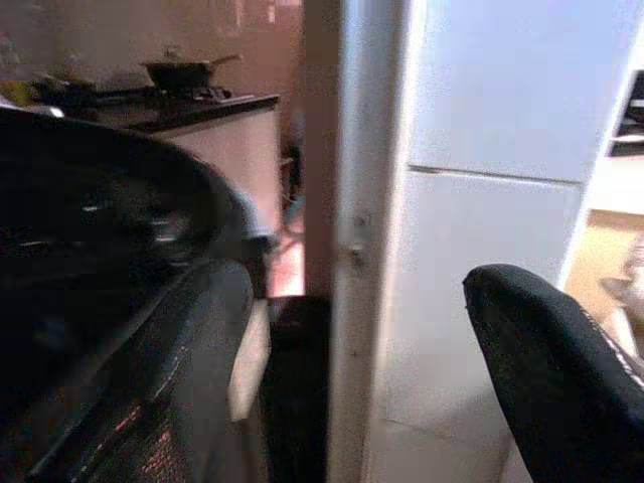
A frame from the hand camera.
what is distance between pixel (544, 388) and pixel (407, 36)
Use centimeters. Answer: Approximately 26.9 cm.
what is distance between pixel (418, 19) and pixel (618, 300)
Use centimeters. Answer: Approximately 29.8 cm.
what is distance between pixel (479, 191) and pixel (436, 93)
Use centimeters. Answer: Approximately 8.2 cm.
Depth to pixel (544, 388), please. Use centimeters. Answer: Its depth is about 6.9 cm.
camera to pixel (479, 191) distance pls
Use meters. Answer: Depth: 0.318 m.
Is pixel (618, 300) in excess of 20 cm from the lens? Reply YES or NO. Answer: YES
